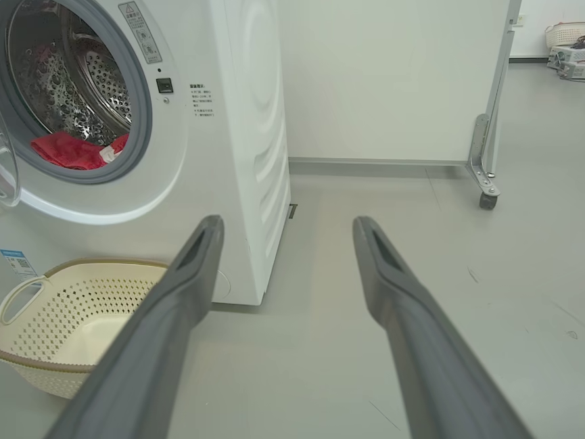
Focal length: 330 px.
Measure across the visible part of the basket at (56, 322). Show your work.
Actual size ≈ 22.9 cm
Endpoints: (19, 373), (103, 260)
Size in pixels = √((103 − 19)² + (373 − 260)²) = 141 px
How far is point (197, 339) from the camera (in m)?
0.652
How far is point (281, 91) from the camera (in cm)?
84.8
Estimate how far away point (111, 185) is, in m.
0.580
